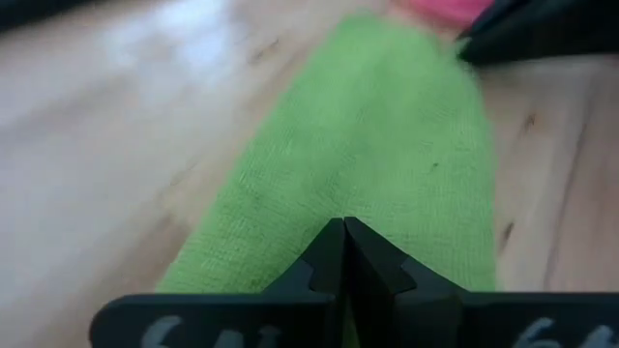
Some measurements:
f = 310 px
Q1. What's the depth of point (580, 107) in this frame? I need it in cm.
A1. About 17.9 cm.

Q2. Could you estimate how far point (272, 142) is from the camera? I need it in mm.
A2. It's about 144 mm away.

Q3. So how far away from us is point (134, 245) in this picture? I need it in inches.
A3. The depth is 4.5 in.

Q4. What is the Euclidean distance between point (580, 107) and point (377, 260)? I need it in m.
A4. Roughly 0.186 m.

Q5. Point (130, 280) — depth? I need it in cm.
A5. It's 10.7 cm away.

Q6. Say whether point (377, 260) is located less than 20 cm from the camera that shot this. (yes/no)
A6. Yes

